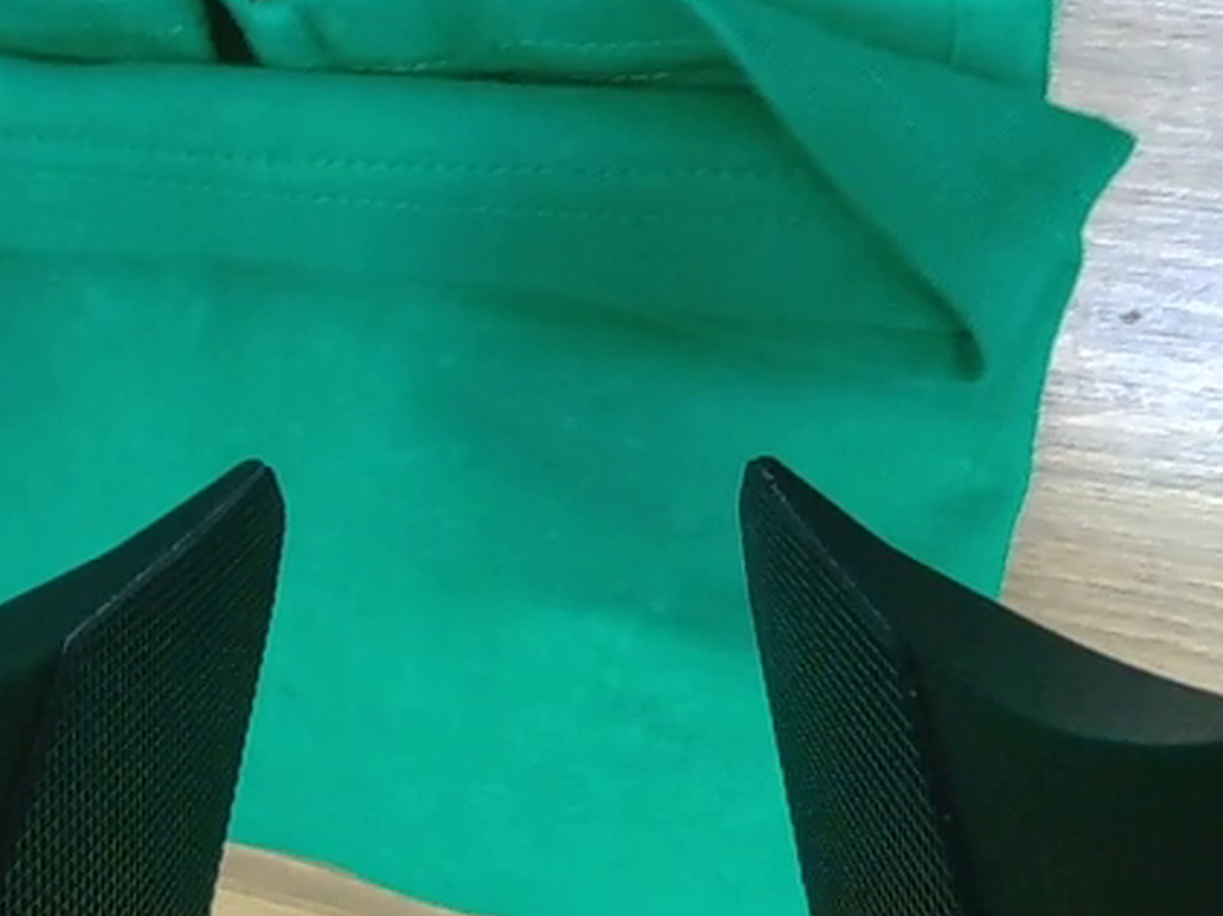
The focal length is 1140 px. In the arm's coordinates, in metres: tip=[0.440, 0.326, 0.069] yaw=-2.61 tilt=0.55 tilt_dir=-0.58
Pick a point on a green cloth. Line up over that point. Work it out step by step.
Green cloth: pixel (641, 160)
Spot straight below the gripper: (570, 373)
Offset right in the image ≈ 0.014 m
Offset up in the image ≈ 0.039 m
Image right, in the arm's axes = (cos(yaw), sin(yaw)) = (cos(-2.61), sin(-2.61)) = (-0.862, -0.507)
Image up, in the arm's axes = (-sin(yaw), cos(yaw)) = (0.507, -0.862)
Move = offset right * image right + offset up * image up = 0.014 * (-0.862, -0.507) + 0.039 * (0.507, -0.862) = (0.008, -0.041) m
New position = tip + move = (0.440, 0.326) + (0.008, -0.041) = (0.448, 0.285) m
Distance to move = sqrt(0.008^2 + (-0.041)^2) = 0.042 m
Lined up before the move (within 0.02 m)? 0.042 >= 0.02, so no
